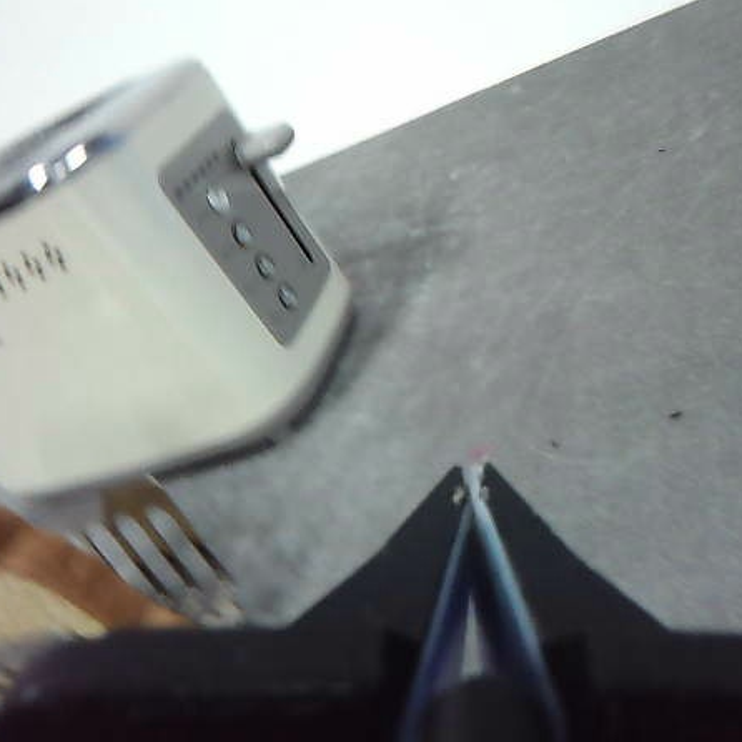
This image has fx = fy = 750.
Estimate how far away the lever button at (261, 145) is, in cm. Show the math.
Actual size ≈ 3.2 cm
Opposite edges: (237, 157), (292, 130)
Size in pixels = √((292 − 237)² + (157 − 130)²) = 61 px
Distance from the camera = focal length × actual size ÷ size in pixels = 750 × 3.2 ÷ 61 = 39.3 cm
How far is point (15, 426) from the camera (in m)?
0.419
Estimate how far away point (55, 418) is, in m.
0.408
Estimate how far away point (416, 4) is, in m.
0.742
